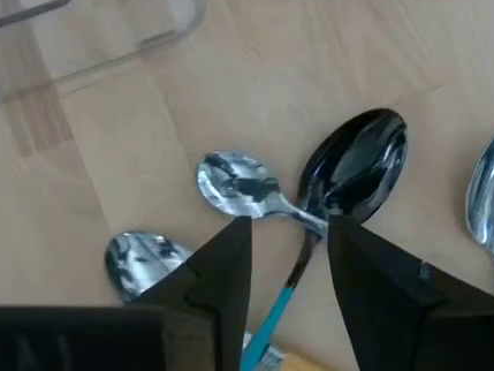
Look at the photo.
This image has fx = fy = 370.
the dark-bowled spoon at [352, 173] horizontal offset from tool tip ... 1.3 in to the right
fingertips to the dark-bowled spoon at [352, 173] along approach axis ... 2.2 in
